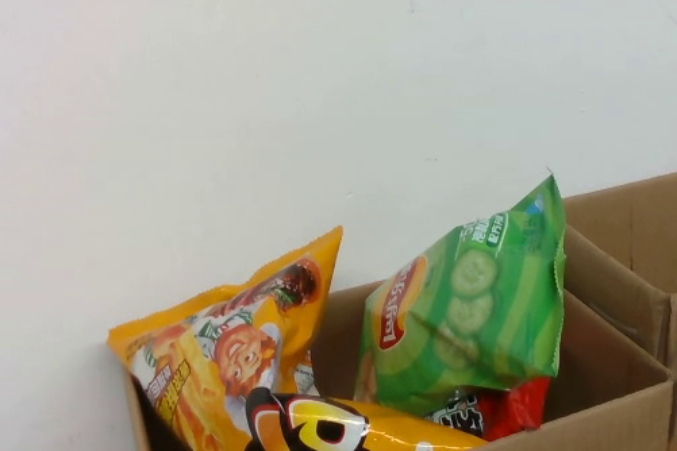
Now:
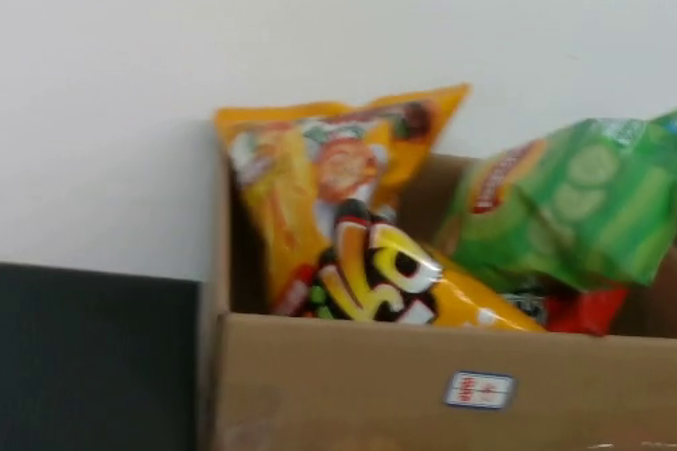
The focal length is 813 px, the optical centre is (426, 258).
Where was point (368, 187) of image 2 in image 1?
[270, 369]
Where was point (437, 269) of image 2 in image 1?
[361, 422]
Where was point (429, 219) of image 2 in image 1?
[349, 354]
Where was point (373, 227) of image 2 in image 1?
[287, 407]
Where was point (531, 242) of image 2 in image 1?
[442, 360]
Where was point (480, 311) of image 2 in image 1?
[416, 446]
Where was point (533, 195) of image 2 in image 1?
[428, 318]
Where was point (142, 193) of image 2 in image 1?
[63, 431]
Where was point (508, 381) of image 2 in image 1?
out of view
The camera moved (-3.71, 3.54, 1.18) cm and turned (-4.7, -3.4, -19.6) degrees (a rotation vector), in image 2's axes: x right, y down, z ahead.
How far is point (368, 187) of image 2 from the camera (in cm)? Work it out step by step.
In image 1: (270, 369)
Lens distortion: small
Corrected for the turn = (270, 369) rotated by (4.7, 3.4, 19.6) degrees = (303, 253)
Disparity in y = 253 - 187 = 66 px
Pixels from centre = 253 - 258 = -5 px
Depth = (focal length * move down - pixels from centre * move ahead) / disparity = (813 * 3.54 - (-5) * 1.18) / 66 = (2878.02 - (-5.9)) / 66 = 2883.92 / 66 = 43.7 cm
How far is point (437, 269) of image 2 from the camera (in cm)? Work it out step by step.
In image 1: (361, 422)
Lens distortion: small
Corrected for the turn = (361, 422) rotated by (4.7, 3.4, 19.6) degrees = (370, 332)
Disparity in x = 370 - 437 = -67 px
Pixels from centre = 370 - 426 = -56 px
Depth = (focal length * move right - pixels from centre * move ahead) / disparity = (813 * (-3.71) - (-56) * 1.18) / (-67) = (-3016.23 - (-66.08)) / (-67) = -2950.15 / (-67) = 44.0 cm
